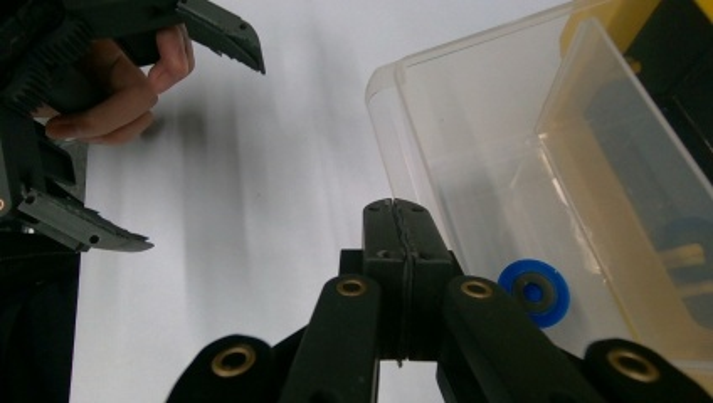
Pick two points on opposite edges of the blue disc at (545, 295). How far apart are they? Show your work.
Physical span ≈ 3.1 cm
Edge pixels: (515, 262), (562, 314)
Span in pixels = √((562 - 515)² + (314 - 262)²) = 70 px
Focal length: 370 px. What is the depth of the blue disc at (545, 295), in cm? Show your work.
Distance from the camera = focal length × physical span / span in pixels = 370 × 3.1 / 70 = 16.4 cm
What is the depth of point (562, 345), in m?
0.177
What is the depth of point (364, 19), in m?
0.277
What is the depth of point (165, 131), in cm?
27.0
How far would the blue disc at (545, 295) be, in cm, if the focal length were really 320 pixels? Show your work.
Distance from the camera = focal length × physical span / span in pixels = 320 × 3.1 / 70 = 14.2 cm
